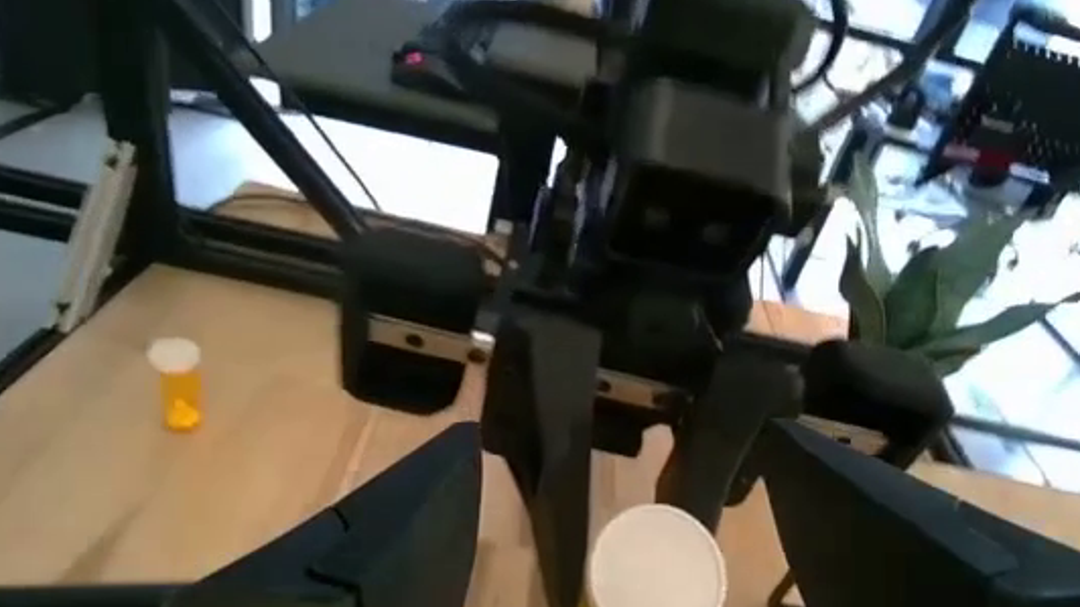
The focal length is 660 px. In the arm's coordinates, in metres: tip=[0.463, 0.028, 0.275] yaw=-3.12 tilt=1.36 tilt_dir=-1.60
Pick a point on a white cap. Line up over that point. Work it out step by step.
White cap: at (654, 579)
Where the gripper would land: (586, 571)
Gap right in the image ≈ 0.013 m
Gap up in the image ≈ -0.001 m
Image right, in the arm's axes = (cos(yaw), sin(yaw)) = (cos(-3.12), sin(-3.12)) = (-1.000, -0.022)
Image up, in the arm's axes = (-sin(yaw), cos(yaw)) = (0.022, -1.000)
Move = gap right × image right + gap up × image up = 0.013 × (-1.000, -0.022) + (-0.001) × (0.022, -1.000) = (-0.013, 0.001) m
Goal = tip + move = (0.463, 0.028) + (-0.013, 0.001) = (0.450, 0.029) m
Distance to move = √((-0.013)² + 0.001²) = 0.013 m
Lined up before moving (within 0.02 m)? 0.013 < 0.02, so yes
